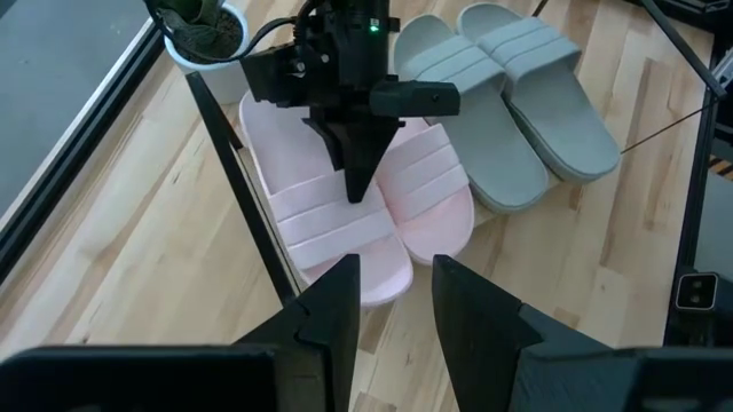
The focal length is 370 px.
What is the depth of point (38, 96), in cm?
140.6
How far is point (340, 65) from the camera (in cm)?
24.7
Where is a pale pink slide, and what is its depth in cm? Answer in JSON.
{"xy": [420, 175], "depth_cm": 35.0}
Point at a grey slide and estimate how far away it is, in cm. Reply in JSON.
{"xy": [561, 125], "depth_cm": 42.6}
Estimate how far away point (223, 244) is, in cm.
43.7
